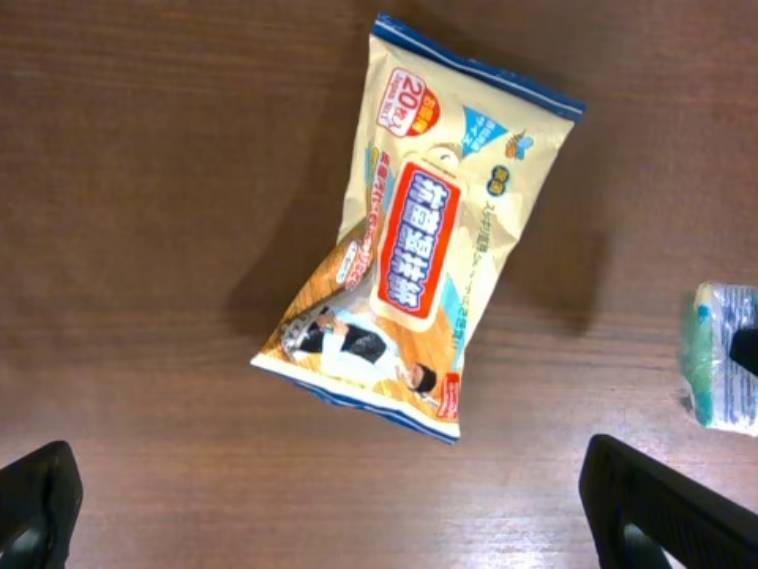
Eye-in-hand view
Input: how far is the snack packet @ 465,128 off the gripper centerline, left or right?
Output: For the snack packet @ 465,128: 7.7 centimeters right.
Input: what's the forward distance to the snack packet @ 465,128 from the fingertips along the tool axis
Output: 24.3 centimeters ahead.
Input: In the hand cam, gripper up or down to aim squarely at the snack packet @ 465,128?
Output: Up in the wrist-cam view.
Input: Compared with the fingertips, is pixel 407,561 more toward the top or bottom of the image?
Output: Pixel 407,561 is nearer the bottom of the image than the fingertips.
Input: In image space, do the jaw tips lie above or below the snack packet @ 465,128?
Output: The jaw tips appear below the snack packet @ 465,128 in the picture.
